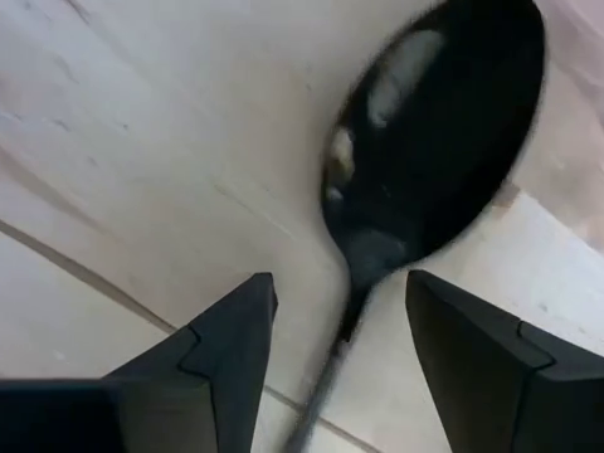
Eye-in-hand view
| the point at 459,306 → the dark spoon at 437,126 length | 0.040 m |
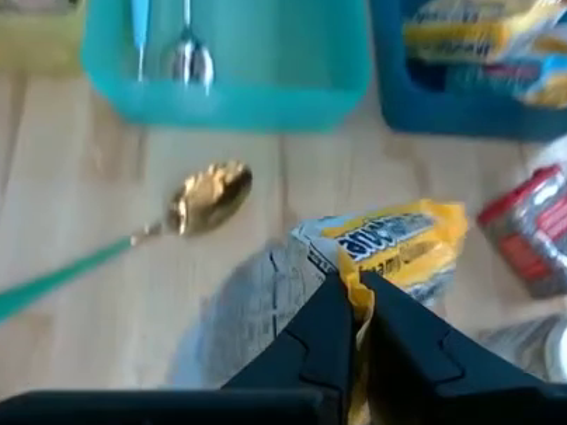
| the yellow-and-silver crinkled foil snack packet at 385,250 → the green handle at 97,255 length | 0.239 m |
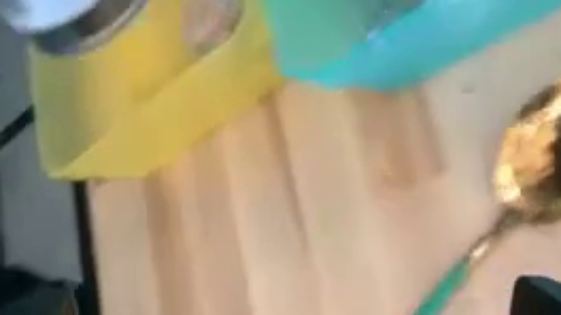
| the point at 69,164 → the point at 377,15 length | 0.197 m |
